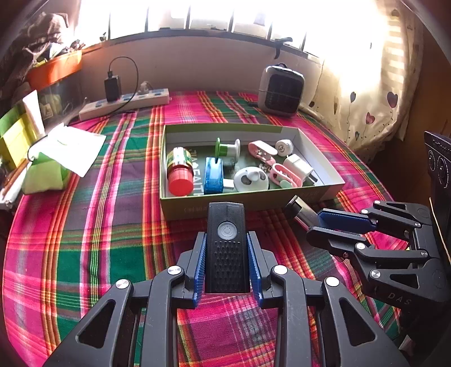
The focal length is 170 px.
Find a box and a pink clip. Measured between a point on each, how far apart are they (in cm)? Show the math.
Box: pixel (194, 137), depth ≈ 26.5 cm
Pink clip: pixel (259, 149), depth ≈ 25.8 cm
Gap across the image ≈ 10.3 cm
Depth gap = 26.5 - 25.8 = 0.7 cm
Straight-line distance = √(gap across the image² + depth gap²) = √(10.3² + 0.7²) = 10.3 cm
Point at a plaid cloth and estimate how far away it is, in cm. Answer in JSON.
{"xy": [80, 238], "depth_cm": 13.7}
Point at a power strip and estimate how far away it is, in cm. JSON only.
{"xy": [155, 97], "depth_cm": 36.3}
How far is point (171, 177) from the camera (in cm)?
17.6
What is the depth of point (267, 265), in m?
0.08
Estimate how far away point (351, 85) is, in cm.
41.6
